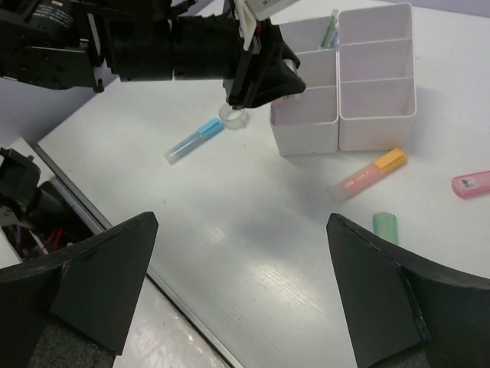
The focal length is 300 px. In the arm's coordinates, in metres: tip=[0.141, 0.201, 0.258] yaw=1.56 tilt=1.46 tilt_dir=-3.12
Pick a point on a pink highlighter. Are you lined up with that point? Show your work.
Pink highlighter: at (472, 184)
Going straight down, the gripper lands at: (303, 313)
Error right in the image ≈ 0.221 m
Error up in the image ≈ 0.137 m
Image right, in the arm's axes = (cos(yaw), sin(yaw)) = (cos(1.56), sin(1.56)) = (0.011, 1.000)
Image up, in the arm's axes = (-sin(yaw), cos(yaw)) = (-1.000, 0.011)
Move = error right × image right + error up × image up = 0.221 × (0.011, 1.000) + 0.137 × (-1.000, 0.011) = (-0.135, 0.223) m
Goal = tip + move = (0.141, 0.201) + (-0.135, 0.223) = (0.006, 0.424) m
Length of the move = √((-0.135)² + 0.223²) = 0.261 m
Lined up (within 0.02 m)? 0.261 ≥ 0.02, so no
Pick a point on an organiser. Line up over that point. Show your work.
Organiser: at (356, 105)
Going straight down, the gripper lands at: (303, 313)
Error right in the image ≈ 0.104 m
Error up in the image ≈ 0.261 m
Image right, in the arm's axes = (cos(yaw), sin(yaw)) = (cos(1.56), sin(1.56)) = (0.011, 1.000)
Image up, in the arm's axes = (-sin(yaw), cos(yaw)) = (-1.000, 0.011)
Move = error right × image right + error up × image up = 0.104 × (0.011, 1.000) + 0.261 × (-1.000, 0.011) = (-0.260, 0.107) m
Goal = tip + move = (0.141, 0.201) + (-0.260, 0.107) = (-0.119, 0.308) m
Length of the move = √((-0.260)² + 0.107²) = 0.281 m
Lined up already (within 0.02 m)? 0.281 ≥ 0.02, so no
